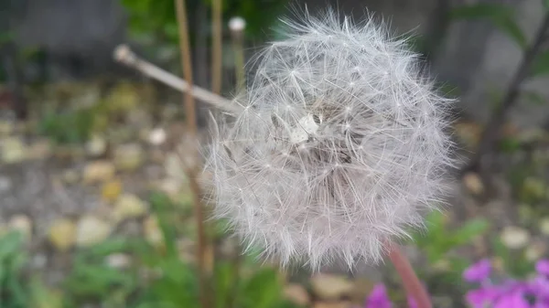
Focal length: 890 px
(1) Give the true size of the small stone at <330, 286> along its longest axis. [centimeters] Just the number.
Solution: 2.2
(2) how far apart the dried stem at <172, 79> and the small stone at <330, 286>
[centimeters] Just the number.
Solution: 18.7
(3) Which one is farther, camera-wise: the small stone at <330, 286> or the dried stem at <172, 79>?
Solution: small stone
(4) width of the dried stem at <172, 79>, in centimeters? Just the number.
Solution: 0.4
